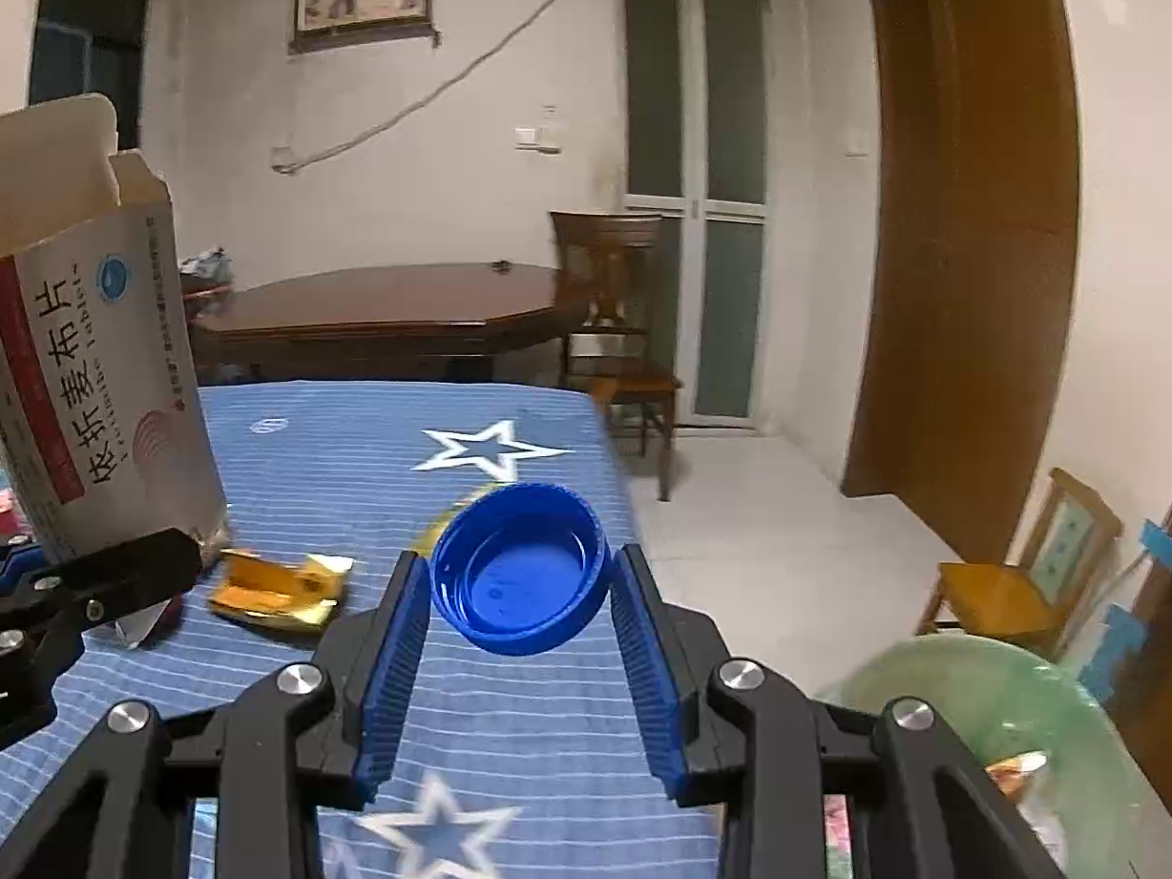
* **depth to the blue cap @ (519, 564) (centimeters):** 12
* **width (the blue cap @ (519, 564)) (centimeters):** 4
